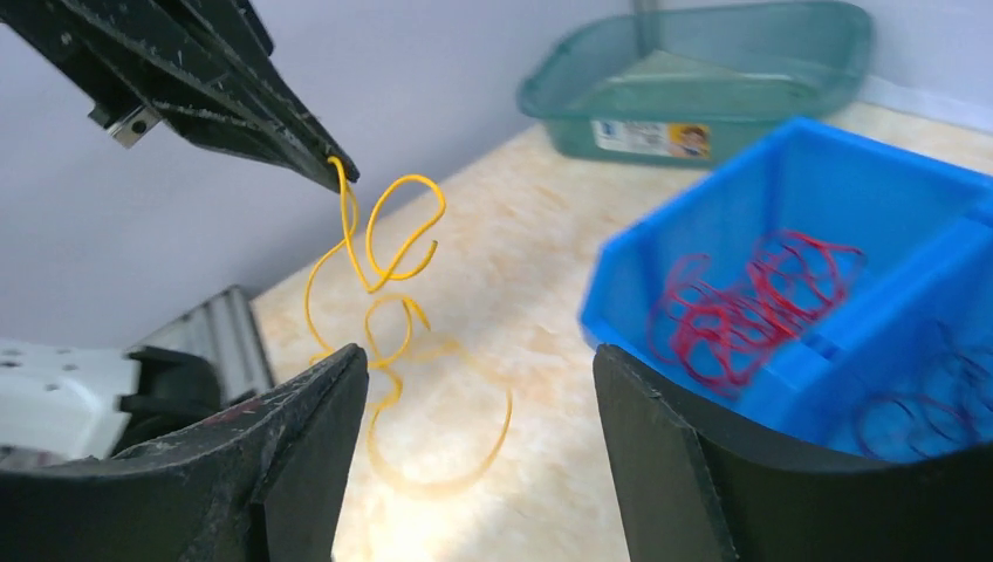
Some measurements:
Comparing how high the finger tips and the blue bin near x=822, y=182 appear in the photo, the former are lower.
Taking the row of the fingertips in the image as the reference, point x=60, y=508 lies below it.
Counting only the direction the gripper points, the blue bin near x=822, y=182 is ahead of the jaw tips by 24.4 cm.
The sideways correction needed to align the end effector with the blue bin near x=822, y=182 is 26.8 cm right.
